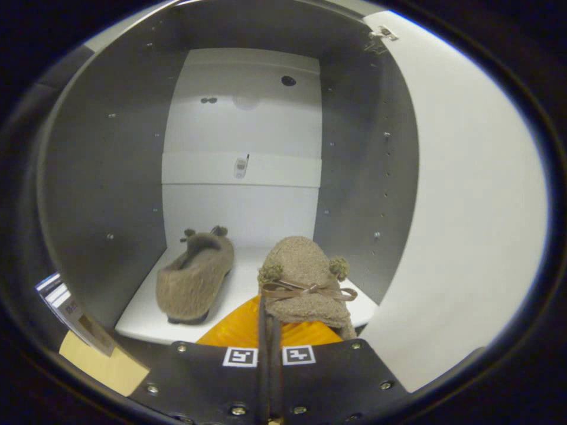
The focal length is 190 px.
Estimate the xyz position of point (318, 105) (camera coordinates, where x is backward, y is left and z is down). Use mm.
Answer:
(-407, -91, -305)

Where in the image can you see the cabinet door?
(466,206)

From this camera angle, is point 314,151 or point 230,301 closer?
point 230,301

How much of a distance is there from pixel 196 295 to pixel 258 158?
333mm

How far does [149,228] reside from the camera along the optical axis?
11.28 inches

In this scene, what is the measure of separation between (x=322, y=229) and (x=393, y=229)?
21.6 centimetres

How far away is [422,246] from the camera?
16.8cm

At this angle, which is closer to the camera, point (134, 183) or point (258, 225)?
point (134, 183)

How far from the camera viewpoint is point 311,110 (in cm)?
40.5

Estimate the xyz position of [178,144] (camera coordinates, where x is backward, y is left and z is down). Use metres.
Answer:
(-0.343, 0.218, -0.169)

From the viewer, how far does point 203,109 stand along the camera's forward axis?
34.0cm

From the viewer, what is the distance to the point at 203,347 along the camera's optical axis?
0.195 ft

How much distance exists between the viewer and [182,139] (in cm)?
34.3

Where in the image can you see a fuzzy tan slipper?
(305, 283)

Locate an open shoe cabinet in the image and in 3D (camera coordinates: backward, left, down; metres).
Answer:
(124,177), at (-0.189, 0.209, -0.057)

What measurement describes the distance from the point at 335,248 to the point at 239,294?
0.719 ft

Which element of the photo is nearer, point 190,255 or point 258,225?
point 190,255

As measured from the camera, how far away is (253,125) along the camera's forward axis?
1.251ft

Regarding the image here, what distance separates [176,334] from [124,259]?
13.3 centimetres

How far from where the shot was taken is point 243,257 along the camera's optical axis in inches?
14.46
